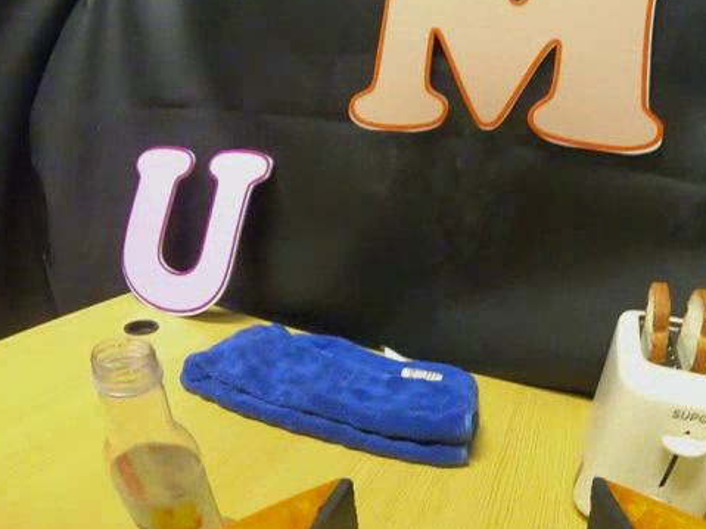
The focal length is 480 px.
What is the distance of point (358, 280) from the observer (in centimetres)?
66.8

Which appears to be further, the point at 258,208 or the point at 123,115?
the point at 123,115

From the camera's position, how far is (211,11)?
657 mm

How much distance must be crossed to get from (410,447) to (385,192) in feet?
1.163

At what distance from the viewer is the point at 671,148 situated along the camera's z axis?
1.425ft

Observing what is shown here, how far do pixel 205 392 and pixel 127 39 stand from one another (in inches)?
30.78

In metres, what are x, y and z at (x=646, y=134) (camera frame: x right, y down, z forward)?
(0.323, -0.177, 0.445)

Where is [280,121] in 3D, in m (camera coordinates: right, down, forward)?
(-0.110, -0.224, 0.633)

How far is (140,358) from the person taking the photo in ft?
0.717

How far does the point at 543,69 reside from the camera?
18.66 inches

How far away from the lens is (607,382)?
14.24 inches

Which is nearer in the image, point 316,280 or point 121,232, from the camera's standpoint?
point 316,280

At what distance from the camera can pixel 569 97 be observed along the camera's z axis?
473 millimetres

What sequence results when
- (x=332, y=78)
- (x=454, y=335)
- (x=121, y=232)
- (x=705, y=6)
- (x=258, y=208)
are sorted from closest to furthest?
(x=705, y=6)
(x=332, y=78)
(x=454, y=335)
(x=258, y=208)
(x=121, y=232)

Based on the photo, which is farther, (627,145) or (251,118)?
(251,118)

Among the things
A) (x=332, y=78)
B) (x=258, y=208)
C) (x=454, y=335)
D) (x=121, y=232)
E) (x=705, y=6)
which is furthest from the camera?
(x=121, y=232)

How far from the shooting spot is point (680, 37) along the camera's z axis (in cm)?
39.0

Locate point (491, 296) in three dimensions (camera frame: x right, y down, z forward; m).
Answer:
(0.180, 0.048, 0.595)

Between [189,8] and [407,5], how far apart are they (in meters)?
0.427

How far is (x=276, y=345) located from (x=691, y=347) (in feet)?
1.558

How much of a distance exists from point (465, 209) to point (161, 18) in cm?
69.9

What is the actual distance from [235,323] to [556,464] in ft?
1.698

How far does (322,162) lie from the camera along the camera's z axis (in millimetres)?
623
